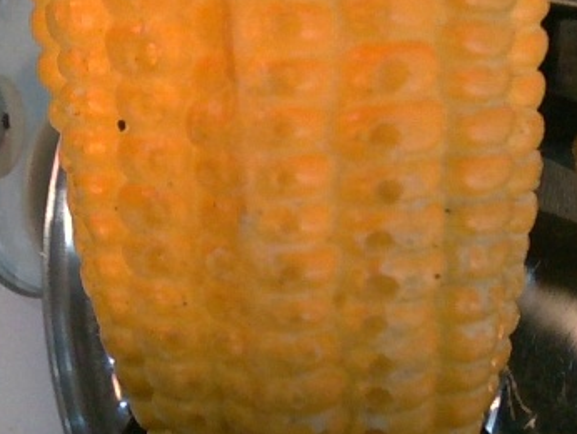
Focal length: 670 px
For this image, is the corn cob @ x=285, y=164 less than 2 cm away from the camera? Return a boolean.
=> False
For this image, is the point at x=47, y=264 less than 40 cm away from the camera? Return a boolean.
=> True
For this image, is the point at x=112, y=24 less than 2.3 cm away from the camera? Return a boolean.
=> False
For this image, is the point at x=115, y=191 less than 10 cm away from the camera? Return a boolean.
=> True
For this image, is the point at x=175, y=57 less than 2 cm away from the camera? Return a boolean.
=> False
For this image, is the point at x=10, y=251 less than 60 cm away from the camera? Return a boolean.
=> True
